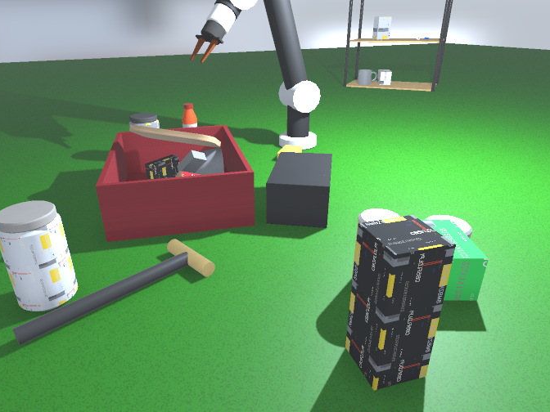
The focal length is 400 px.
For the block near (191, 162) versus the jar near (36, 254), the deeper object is the block.
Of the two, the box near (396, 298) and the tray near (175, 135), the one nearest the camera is the box.
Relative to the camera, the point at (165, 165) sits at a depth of 99.2 cm.
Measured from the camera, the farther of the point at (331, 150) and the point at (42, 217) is the point at (331, 150).
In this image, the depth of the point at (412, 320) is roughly 44.1 cm.
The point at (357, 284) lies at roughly 47.7 cm from the camera.
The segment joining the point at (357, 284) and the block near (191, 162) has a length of 50.2 cm.
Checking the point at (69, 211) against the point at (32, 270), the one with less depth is the point at (32, 270).
